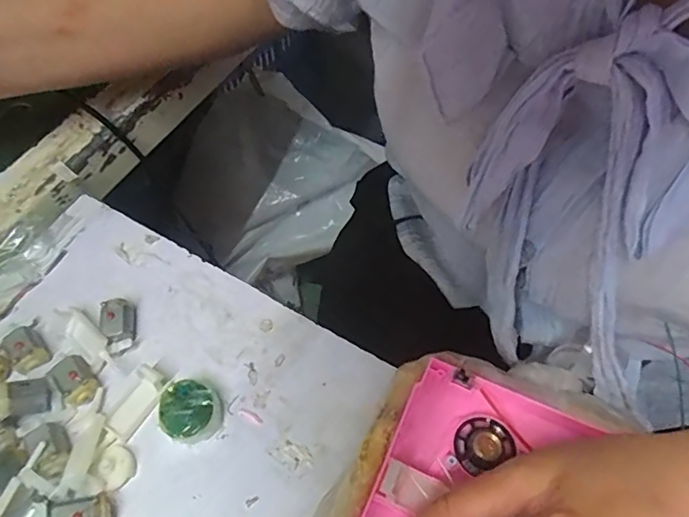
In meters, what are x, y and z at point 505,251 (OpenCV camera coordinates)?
(0.079, -0.003, 0.266)

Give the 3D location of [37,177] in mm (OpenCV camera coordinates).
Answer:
(-230, -61, 377)

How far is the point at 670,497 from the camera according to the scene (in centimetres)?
17.4

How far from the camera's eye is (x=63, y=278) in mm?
347

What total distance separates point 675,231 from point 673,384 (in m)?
0.184

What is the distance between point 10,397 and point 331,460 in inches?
7.12

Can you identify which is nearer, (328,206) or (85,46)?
(85,46)

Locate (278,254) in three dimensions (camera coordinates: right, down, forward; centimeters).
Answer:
(-12.1, -0.7, 94.2)

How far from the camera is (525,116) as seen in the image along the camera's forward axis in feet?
0.675

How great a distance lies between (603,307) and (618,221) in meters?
0.044

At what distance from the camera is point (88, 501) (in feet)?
0.846

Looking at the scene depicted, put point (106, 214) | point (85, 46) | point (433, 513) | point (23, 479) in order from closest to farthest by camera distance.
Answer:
point (433, 513)
point (23, 479)
point (85, 46)
point (106, 214)

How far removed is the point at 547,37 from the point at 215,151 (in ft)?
2.190

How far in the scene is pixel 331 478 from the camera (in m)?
0.281

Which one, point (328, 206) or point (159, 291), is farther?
point (328, 206)

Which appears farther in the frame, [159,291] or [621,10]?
[159,291]

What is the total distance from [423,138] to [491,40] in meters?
0.069

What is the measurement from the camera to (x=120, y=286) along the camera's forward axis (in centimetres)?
34.4

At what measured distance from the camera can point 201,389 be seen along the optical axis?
0.289 meters

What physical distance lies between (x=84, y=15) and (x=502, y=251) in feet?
0.980

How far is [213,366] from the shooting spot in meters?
0.312

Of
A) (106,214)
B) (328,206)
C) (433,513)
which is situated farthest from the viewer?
(328,206)

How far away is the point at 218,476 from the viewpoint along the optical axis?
0.280 meters
